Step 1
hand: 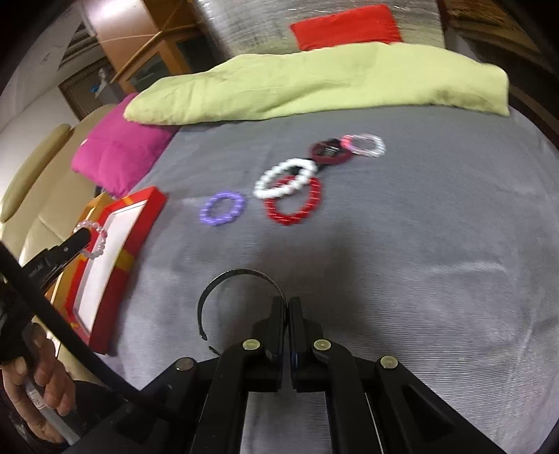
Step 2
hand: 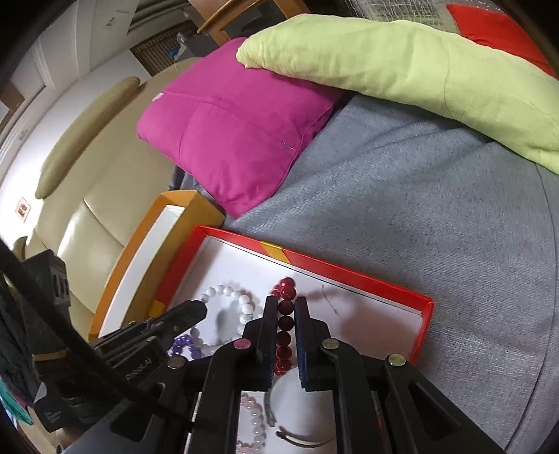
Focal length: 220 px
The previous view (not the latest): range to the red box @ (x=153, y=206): 281 mm
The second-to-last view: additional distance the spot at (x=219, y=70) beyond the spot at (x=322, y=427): 358 mm
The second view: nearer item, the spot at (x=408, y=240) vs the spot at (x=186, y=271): The spot at (x=408, y=240)
